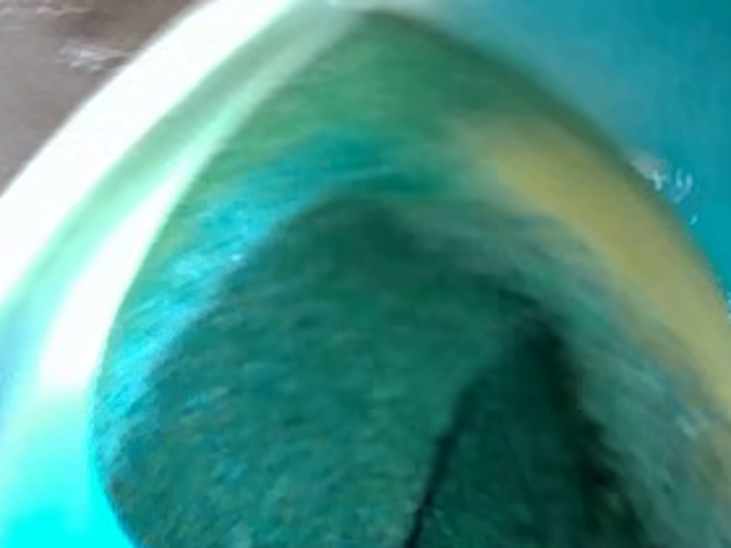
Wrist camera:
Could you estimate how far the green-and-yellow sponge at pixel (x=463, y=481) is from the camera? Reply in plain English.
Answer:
It's 0.079 meters away.
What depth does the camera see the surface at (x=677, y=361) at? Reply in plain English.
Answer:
Roughly 0.085 meters.
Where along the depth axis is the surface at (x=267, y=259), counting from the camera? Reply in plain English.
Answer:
Somewhere near 0.075 meters.
